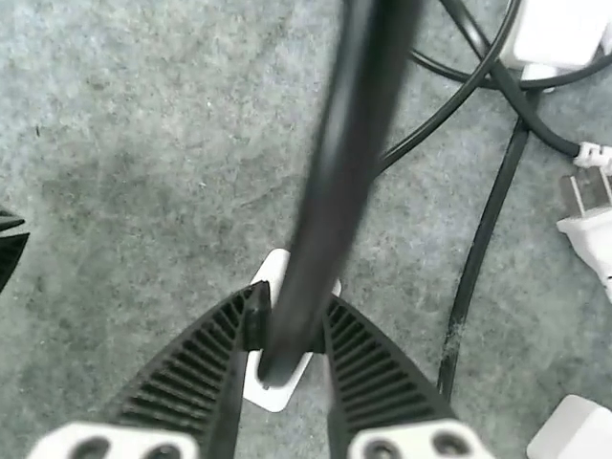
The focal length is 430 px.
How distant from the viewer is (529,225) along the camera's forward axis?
16.4 cm

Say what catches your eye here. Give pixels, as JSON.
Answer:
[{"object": "white fitting", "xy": [273, 389]}, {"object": "held cord", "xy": [334, 163]}]

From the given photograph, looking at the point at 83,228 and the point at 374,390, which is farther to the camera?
the point at 83,228

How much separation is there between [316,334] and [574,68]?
0.130 meters

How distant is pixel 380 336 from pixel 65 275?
0.406 feet

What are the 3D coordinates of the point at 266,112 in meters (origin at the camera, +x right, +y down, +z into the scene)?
(-0.019, -0.045, 0.165)

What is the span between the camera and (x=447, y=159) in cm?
16.5

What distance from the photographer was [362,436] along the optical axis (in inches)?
3.02

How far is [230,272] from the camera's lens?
0.163 metres

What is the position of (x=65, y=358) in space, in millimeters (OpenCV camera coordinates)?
(-93, 48, 161)

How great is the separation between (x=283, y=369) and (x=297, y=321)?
0.73 inches

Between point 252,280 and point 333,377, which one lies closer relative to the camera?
point 333,377

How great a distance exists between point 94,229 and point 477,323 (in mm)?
149

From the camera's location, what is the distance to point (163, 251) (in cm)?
16.3

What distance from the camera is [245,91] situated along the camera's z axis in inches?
6.50

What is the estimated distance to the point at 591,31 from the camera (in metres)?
0.149

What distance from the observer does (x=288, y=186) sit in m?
0.164
